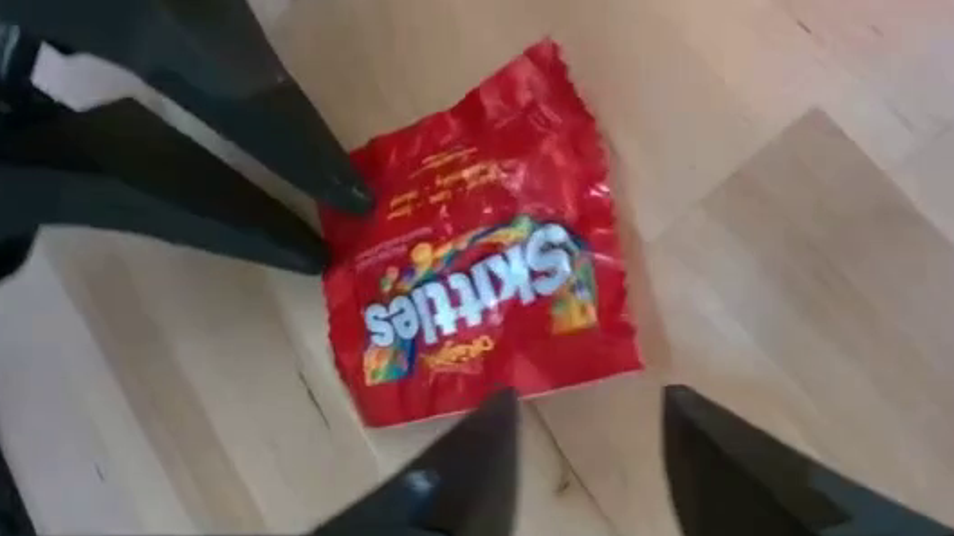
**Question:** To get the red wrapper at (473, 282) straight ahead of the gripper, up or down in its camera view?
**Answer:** up

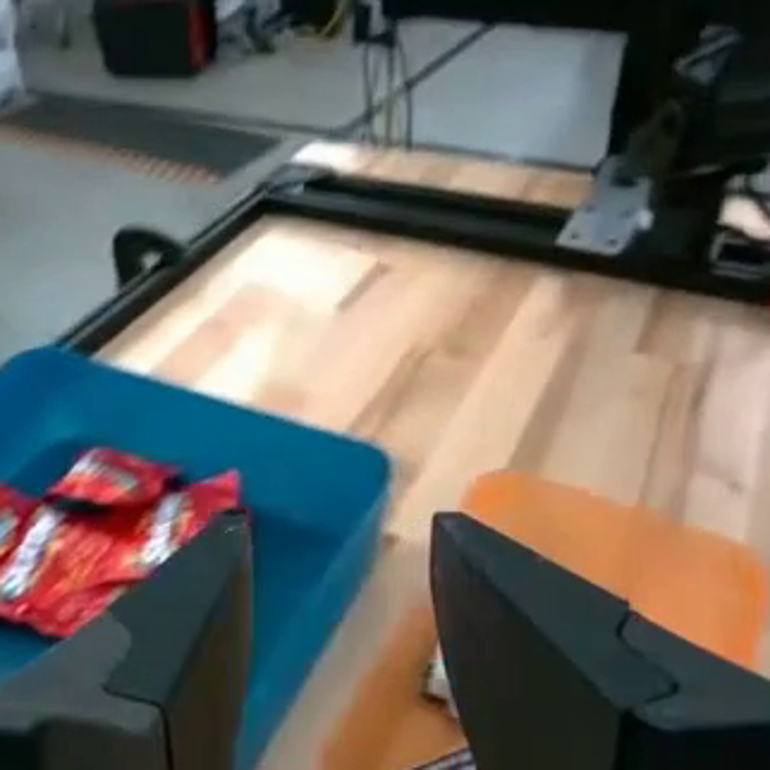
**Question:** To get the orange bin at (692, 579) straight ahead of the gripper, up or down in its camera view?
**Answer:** down

